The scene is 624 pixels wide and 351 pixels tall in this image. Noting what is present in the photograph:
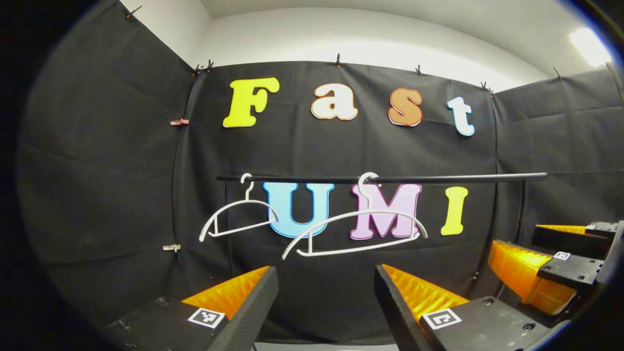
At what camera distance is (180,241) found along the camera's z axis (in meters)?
0.918

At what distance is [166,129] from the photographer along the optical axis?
34.93 inches

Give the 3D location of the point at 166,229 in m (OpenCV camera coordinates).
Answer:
(-0.754, 0.309, 0.852)

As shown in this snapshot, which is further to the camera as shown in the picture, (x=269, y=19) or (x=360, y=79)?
(x=269, y=19)

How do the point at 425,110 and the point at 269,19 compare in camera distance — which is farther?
the point at 269,19

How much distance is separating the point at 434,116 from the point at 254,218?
1.145 metres

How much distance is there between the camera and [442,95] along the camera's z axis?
0.984 meters

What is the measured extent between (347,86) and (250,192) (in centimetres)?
81.0

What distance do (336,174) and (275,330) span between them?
3.738ft

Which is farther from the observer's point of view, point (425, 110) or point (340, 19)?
point (340, 19)

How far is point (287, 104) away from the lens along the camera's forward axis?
40.58 inches

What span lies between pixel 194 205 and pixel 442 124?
1.451m

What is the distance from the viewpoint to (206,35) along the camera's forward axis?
4.033 ft

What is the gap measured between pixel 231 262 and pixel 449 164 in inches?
52.22

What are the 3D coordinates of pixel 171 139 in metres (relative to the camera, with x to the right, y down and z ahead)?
(-0.765, -0.217, 0.935)

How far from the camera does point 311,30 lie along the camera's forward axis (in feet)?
3.850

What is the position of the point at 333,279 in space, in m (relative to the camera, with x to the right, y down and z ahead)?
(0.100, 0.587, 0.925)

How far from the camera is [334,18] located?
1.194 meters

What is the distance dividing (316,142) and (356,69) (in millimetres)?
553

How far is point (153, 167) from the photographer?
807 mm

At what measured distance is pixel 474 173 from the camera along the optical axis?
94.1 centimetres
